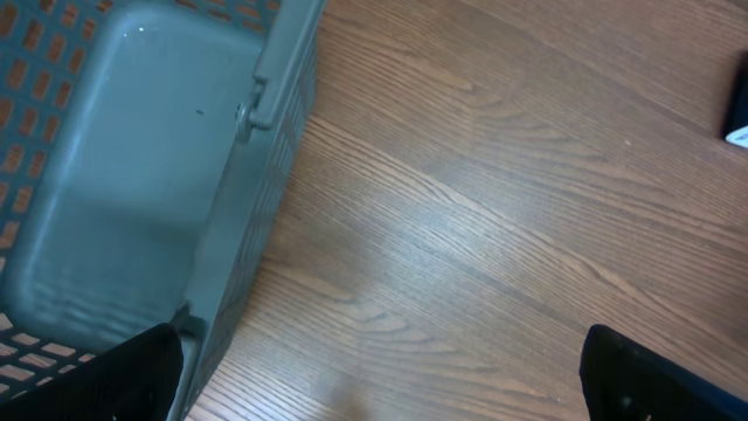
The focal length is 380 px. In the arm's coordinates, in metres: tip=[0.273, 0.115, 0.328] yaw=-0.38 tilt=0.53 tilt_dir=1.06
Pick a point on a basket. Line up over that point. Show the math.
Basket: at (157, 91)
Going straight down, the gripper lands at: (351, 261)
Offset right in the picture ≈ -0.216 m
Offset up in the picture ≈ 0.183 m
Picture right, in the arm's axes = (cos(yaw), sin(yaw)) = (cos(-0.38), sin(-0.38)) = (0.929, -0.371)
Picture up, in the arm's axes = (-sin(yaw), cos(yaw)) = (0.371, 0.929)
Move = offset right × picture right + offset up × picture up = -0.216 × (0.929, -0.371) + 0.183 × (0.371, 0.929) = (-0.133, 0.250) m
New position = tip + move = (0.273, 0.115) + (-0.133, 0.250) = (0.140, 0.365) m
Distance to move = √((-0.133)² + 0.250²) = 0.283 m
Lined up already (within 0.02 m)? 0.283 ≥ 0.02, so no
